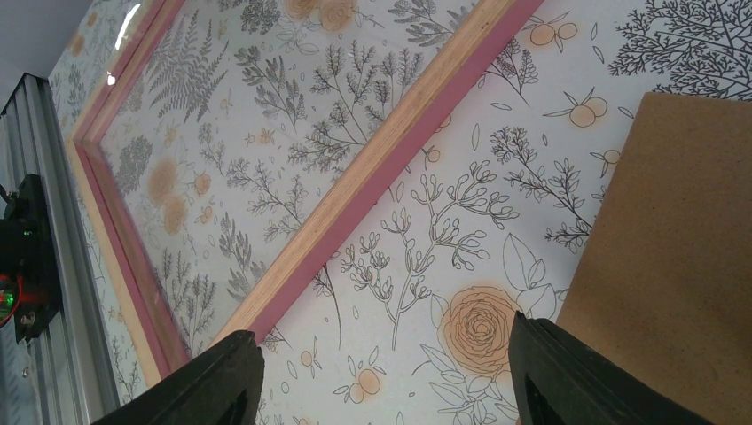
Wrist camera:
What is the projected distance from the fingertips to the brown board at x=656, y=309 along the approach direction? 41 mm
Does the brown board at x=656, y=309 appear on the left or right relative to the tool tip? right
